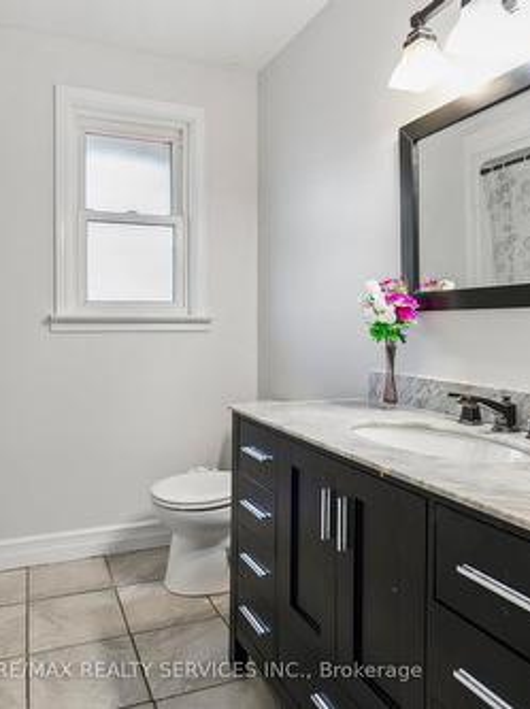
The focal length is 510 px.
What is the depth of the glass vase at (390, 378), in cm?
172.9
